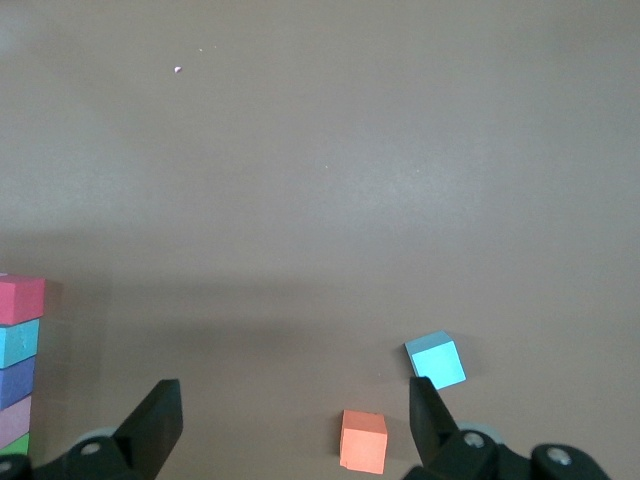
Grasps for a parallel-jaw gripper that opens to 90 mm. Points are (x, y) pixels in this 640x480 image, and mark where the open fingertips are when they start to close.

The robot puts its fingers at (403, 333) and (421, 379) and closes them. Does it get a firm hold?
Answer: Yes

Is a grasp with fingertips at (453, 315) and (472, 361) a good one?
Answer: No

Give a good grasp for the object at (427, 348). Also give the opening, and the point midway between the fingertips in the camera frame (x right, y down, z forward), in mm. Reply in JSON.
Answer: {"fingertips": [[425, 378], [445, 327]], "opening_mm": 80, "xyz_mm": [165, 162, 562]}

